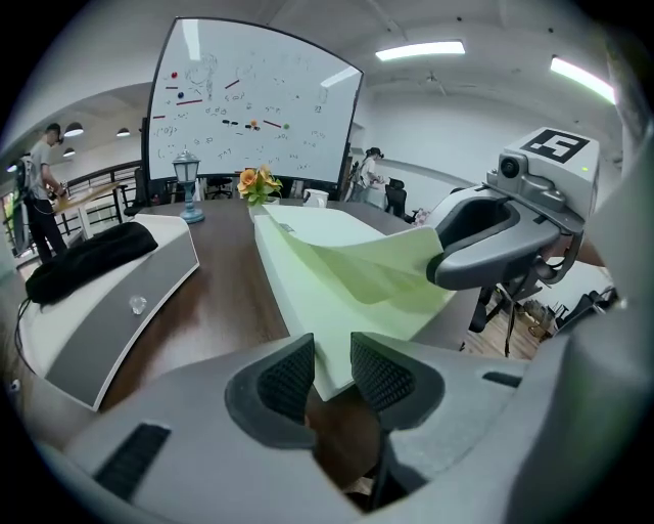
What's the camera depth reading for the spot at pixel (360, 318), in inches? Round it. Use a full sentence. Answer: The camera sees the spot at pixel (360, 318) at a depth of 5 in.
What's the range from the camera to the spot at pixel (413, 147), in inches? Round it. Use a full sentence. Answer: The z-distance from the camera to the spot at pixel (413, 147) is 97 in.
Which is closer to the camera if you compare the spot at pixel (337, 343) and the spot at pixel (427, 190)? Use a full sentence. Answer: Of the spot at pixel (337, 343) and the spot at pixel (427, 190), the shallower in depth is the spot at pixel (337, 343).
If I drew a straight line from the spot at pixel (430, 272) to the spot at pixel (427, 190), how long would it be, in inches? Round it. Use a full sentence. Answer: The direct distance between the spot at pixel (430, 272) and the spot at pixel (427, 190) works out to 134 in.
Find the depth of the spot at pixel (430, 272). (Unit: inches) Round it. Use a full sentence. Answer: The spot at pixel (430, 272) appears at a camera distance of 3 in.
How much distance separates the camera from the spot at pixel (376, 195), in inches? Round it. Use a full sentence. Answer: The spot at pixel (376, 195) lies at roughly 114 in from the camera.
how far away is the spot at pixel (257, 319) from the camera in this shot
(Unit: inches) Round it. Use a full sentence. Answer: The picture puts the spot at pixel (257, 319) at a depth of 7 in.
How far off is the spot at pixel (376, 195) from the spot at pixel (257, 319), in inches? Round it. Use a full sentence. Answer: Going straight from the spot at pixel (257, 319) to the spot at pixel (376, 195) covers 126 in.
